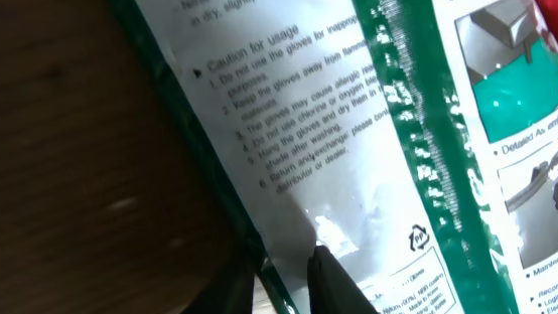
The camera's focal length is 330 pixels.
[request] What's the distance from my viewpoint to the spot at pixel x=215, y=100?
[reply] That's 8.1 cm.
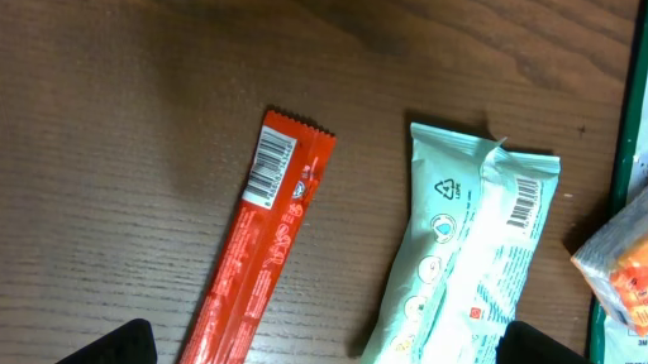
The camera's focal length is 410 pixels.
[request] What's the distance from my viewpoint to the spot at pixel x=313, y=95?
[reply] That's 18.6 cm.
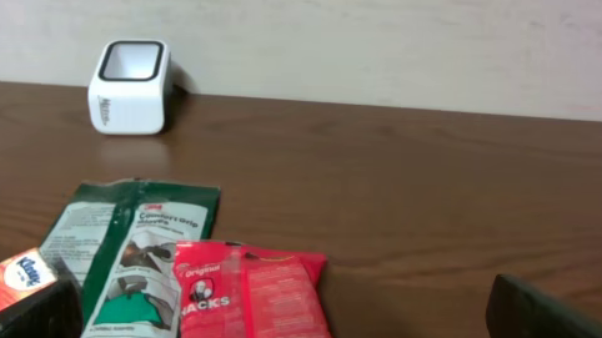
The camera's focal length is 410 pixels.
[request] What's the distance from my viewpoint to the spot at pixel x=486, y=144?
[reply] That's 53.7 cm.
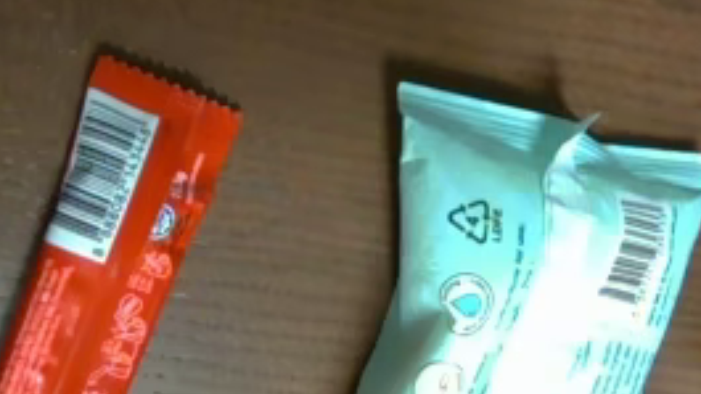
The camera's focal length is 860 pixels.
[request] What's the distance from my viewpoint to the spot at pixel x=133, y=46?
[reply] That's 17.9 cm.
